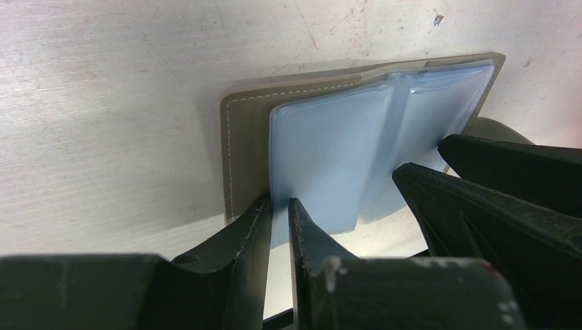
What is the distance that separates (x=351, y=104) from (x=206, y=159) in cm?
6.6

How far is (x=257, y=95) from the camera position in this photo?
0.379ft

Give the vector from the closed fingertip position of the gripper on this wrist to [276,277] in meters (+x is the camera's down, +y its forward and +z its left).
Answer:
(0.059, 0.059, 0.004)

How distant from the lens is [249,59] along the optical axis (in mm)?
106

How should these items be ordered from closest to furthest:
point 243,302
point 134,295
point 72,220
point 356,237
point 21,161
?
point 134,295 → point 243,302 → point 21,161 → point 72,220 → point 356,237

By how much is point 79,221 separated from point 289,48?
0.348 feet

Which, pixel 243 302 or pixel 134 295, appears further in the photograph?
pixel 243 302

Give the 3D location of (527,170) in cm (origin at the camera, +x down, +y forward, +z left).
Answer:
(0.1, 14.6, -11.9)

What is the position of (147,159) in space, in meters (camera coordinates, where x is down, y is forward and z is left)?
(-0.004, 0.113, 0.054)

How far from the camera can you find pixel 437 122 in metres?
0.16

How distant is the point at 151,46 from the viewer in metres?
0.09

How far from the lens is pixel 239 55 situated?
0.340 ft

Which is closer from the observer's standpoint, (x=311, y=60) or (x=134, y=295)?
(x=134, y=295)

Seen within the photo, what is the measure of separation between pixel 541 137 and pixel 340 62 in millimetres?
241

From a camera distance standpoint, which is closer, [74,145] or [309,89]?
[74,145]

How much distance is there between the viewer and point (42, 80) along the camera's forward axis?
0.08 meters

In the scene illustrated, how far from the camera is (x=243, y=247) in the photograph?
0.271 feet

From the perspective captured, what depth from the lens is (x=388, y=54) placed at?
13.1 cm

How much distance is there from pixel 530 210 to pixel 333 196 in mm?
84

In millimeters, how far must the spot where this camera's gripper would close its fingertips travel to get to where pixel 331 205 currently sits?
32

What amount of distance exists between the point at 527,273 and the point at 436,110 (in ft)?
0.28

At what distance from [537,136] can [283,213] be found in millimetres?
245

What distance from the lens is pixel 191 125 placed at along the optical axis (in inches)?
4.40

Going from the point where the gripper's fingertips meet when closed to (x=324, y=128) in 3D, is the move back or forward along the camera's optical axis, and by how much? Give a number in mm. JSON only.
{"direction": "back", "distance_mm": 19}

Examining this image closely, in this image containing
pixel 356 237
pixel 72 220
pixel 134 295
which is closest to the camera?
pixel 134 295

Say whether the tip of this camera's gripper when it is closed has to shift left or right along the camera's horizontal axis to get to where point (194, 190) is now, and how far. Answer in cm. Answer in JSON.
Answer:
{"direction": "left", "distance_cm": 3.7}

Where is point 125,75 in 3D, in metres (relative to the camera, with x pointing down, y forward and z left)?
(-0.029, 0.092, 0.051)
